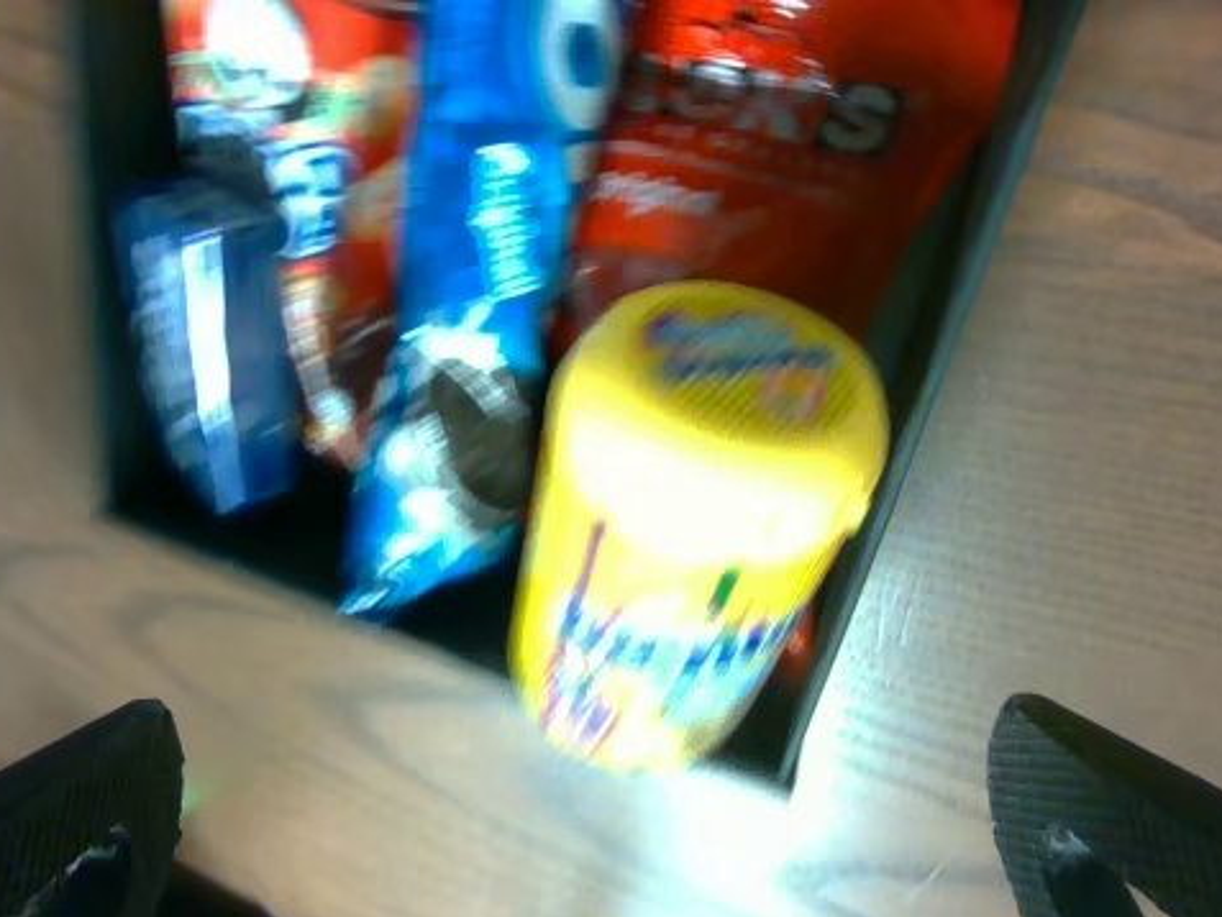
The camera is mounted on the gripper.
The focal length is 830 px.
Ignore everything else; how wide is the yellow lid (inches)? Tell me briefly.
2.1 in, roughly.
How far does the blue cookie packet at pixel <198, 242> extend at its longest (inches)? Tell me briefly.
That's around 3.3 in.
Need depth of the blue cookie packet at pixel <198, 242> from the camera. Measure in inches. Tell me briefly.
The blue cookie packet at pixel <198, 242> sits about 7.2 in away.
